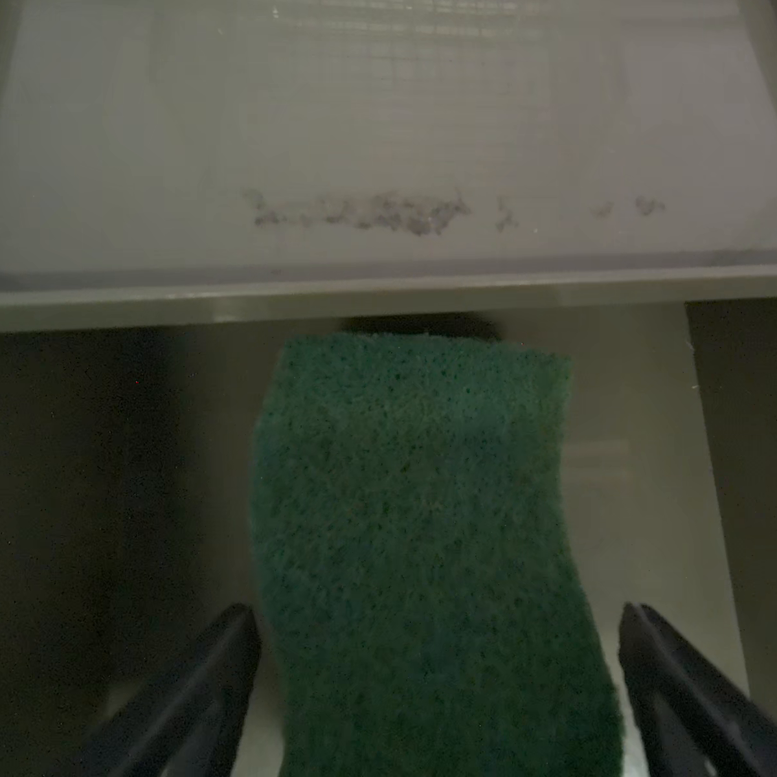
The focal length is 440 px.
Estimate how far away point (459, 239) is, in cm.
9.2
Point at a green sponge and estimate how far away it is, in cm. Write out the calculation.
Location: (426, 605)
Opposite edges: (258, 582), (567, 543)
Span in pixels = sqrt((567 - 258)^2 + (582 - 543)^2) = 311 px
Real span ≈ 6.4 cm
Distance = focal length * real span / span in pixels = 440 * 6.4 / 311 = 9.1 cm
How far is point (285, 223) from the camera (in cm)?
8.9
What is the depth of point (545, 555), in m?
0.092
